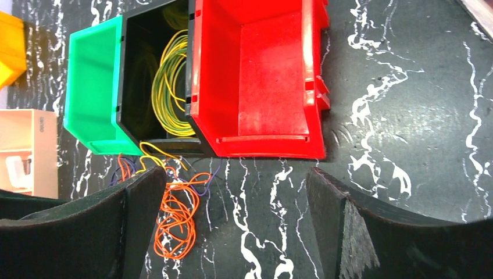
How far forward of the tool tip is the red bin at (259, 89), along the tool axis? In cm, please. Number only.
15.8
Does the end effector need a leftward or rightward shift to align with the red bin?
right
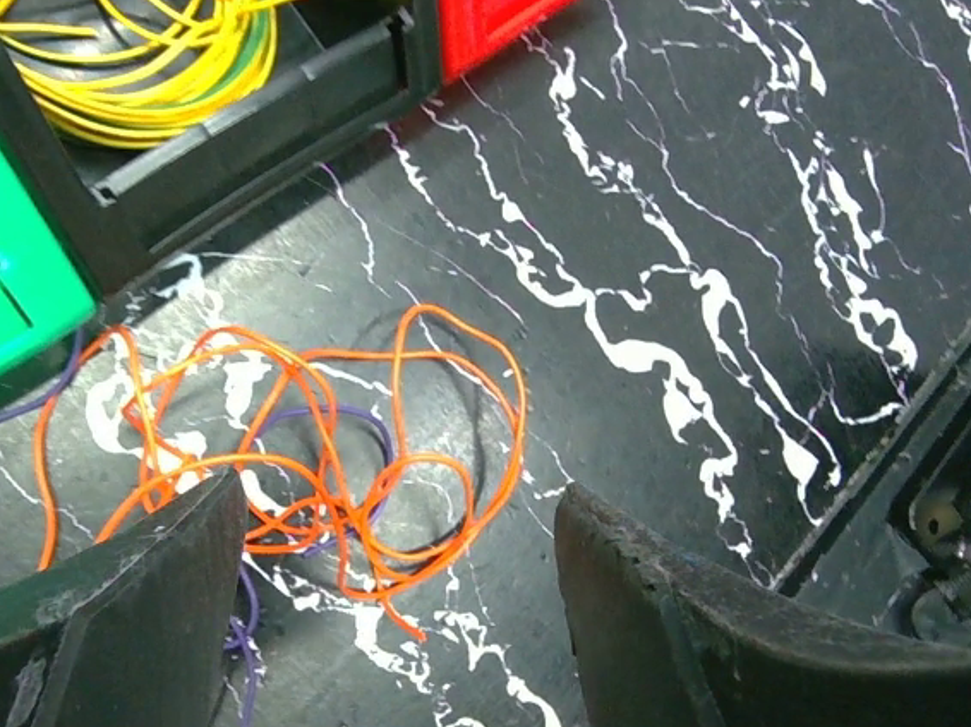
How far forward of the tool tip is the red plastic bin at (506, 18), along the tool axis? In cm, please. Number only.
15.2
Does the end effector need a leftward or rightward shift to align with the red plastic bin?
right
